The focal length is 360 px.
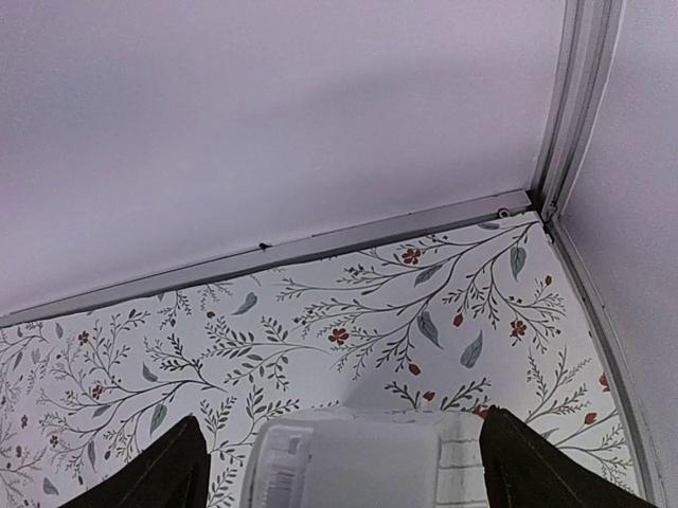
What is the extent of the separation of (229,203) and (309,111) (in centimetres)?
11.5

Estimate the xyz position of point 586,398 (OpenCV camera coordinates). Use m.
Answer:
(0.183, 0.109, 0.211)

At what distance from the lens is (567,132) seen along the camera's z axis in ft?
0.865

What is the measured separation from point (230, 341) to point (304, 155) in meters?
0.170

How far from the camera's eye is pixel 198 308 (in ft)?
1.065

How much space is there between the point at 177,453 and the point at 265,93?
0.224 m

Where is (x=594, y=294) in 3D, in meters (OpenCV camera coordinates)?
(0.221, 0.037, 0.260)

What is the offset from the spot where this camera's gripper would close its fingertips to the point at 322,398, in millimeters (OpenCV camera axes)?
(-15, 58, 164)

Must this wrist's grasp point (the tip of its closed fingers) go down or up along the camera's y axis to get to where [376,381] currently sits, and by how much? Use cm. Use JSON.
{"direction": "down", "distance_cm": 4.4}

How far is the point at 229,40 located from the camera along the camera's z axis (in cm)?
19.4

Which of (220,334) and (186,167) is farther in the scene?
(220,334)

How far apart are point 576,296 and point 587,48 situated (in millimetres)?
201

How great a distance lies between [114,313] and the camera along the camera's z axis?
34.2 cm

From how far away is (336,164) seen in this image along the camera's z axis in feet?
0.958

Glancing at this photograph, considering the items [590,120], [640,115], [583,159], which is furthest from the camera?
[583,159]

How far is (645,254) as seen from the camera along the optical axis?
0.690 feet

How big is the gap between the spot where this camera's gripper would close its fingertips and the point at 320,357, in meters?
0.187

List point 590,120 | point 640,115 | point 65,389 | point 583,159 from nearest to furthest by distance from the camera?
point 640,115
point 590,120
point 583,159
point 65,389

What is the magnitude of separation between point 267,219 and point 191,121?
0.402 ft

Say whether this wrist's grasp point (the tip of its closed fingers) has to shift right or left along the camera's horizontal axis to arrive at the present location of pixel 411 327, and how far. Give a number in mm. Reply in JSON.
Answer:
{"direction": "right", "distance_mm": 54}

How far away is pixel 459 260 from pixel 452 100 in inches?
5.25

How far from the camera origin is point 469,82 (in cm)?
23.8

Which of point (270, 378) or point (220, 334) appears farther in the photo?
point (220, 334)

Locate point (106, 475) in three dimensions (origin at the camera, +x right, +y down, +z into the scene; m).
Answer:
(-0.219, 0.209, 0.242)

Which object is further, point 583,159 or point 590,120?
point 583,159

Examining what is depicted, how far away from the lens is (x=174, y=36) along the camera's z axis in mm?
183

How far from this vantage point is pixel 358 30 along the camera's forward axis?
0.658 ft
